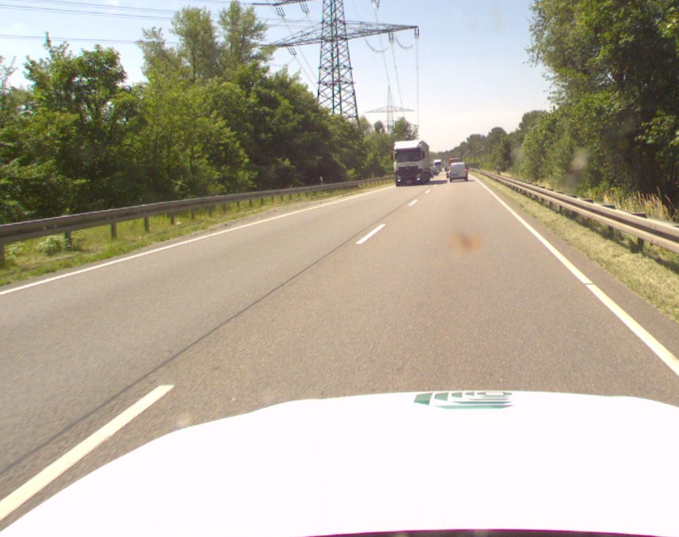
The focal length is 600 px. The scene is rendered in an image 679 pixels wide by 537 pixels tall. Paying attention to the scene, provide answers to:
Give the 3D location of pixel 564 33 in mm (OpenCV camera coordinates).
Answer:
(8114, -8277, 19852)

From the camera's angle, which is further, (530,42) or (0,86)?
(0,86)

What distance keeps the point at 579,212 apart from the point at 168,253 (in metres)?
8.67

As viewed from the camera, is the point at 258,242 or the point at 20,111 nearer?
the point at 258,242

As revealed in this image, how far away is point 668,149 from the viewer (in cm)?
1520

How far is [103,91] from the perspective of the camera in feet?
88.7

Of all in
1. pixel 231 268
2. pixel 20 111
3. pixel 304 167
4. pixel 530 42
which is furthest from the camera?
pixel 304 167

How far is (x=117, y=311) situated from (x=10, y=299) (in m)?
1.86

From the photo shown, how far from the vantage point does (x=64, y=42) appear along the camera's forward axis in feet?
95.9

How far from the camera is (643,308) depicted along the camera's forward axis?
5974 millimetres

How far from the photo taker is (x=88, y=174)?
27.8m

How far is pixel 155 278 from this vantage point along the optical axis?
940 cm

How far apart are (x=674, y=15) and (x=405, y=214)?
9710mm

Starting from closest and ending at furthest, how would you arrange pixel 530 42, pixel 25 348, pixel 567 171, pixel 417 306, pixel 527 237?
pixel 25 348 < pixel 417 306 < pixel 527 237 < pixel 530 42 < pixel 567 171

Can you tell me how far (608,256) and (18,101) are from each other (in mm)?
24530

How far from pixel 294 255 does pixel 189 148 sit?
2823 centimetres

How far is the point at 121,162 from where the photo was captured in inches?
1163

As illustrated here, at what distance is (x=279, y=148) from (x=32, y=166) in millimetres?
26714

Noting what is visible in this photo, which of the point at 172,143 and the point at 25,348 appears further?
the point at 172,143

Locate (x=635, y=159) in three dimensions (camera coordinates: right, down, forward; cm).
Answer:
(972, -338, 1820)

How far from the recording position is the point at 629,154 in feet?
67.8

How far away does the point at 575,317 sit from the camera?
5.83 m

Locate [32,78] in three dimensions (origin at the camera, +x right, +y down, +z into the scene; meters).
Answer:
(-12.34, -7.85, 26.79)
